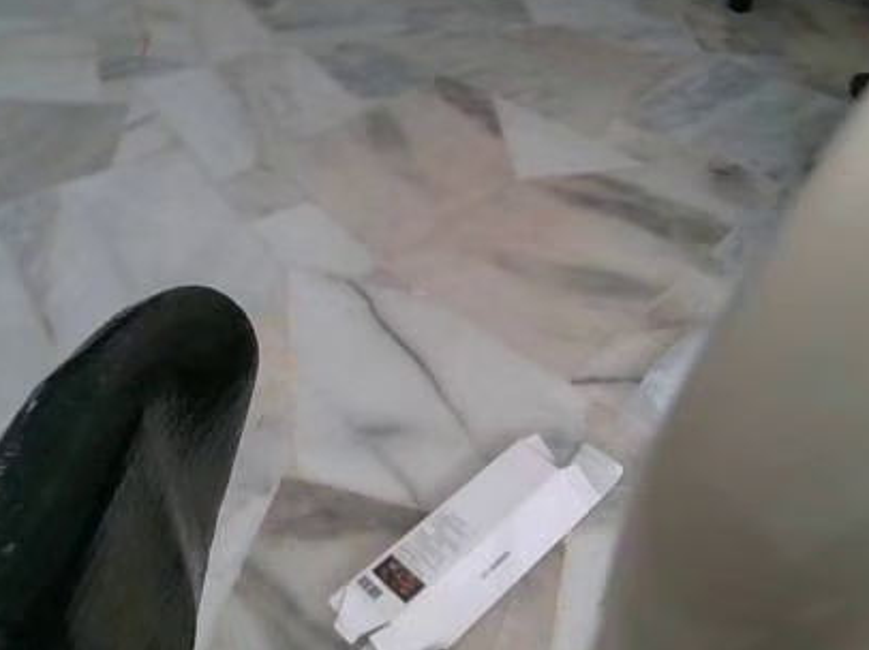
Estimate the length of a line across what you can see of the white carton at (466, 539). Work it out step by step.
Physical size ≈ 10.7 cm
Opposite edges: (436, 506), (510, 587)
Size in pixels = √((510 − 436)² + (587 − 506)²) = 110 px
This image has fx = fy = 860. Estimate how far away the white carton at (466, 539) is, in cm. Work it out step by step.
Distance from the camera = focal length × physical size / size in pixels = 860 × 10.7 / 110 = 83.7 cm
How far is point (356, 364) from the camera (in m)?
1.061
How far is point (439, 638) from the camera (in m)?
0.795
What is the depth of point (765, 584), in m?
0.071
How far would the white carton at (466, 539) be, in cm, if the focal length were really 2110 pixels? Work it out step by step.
Distance from the camera = focal length × physical size / size in pixels = 2110 × 10.7 / 110 = 205.2 cm
